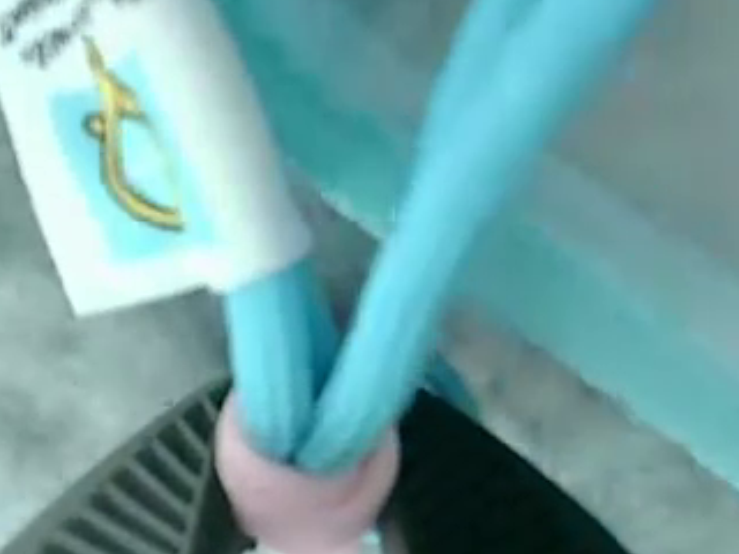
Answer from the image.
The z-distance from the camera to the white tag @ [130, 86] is 87 millimeters.
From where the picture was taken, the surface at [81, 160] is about 92 millimeters away.
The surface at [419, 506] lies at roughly 104 millimeters from the camera.
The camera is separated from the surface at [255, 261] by 90 millimeters.
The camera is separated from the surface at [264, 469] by 103 millimeters.
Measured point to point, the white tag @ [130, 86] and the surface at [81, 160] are 9 millimeters apart.
